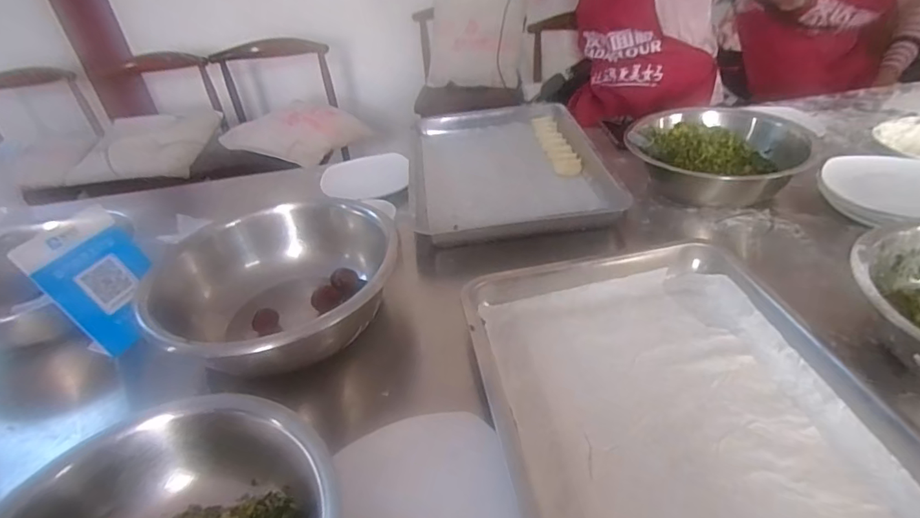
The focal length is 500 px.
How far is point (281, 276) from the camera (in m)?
0.578
